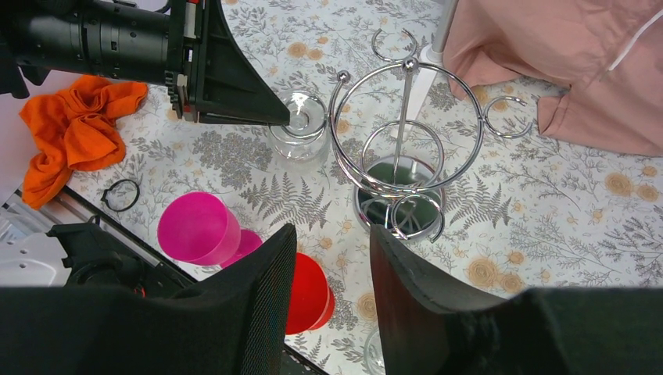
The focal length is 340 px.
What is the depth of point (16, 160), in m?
0.60
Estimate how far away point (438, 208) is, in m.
0.53
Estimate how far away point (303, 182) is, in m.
0.58
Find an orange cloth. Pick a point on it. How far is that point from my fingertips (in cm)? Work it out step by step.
Where the fingertips would meet: pixel (332, 233), depth: about 14.9 cm
Orange cloth: pixel (69, 116), depth: about 61.1 cm
Forward = object depth - fingertip depth = 61.1 - 14.9 = 46.2 cm
Right of the fingertips: about -48.4 cm
Down from the fingertips: about -15.5 cm
Distance = sqrt(forward^2 + right^2 + down^2) = sqrt(46.2^2 + (-48.4)^2 + (-15.5)^2) = 68.7 cm
